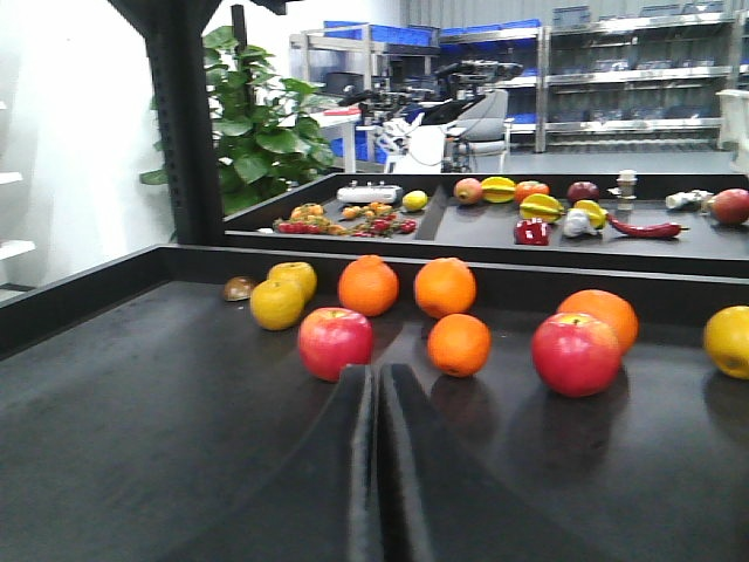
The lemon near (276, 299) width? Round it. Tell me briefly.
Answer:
That'd be about 8 centimeters.
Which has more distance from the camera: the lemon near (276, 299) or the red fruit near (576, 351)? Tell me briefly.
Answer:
the lemon
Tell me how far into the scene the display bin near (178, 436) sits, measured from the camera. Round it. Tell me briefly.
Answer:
Close to 63 centimeters.
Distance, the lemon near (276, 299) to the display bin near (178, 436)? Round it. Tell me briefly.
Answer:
Roughly 28 centimeters in a straight line.
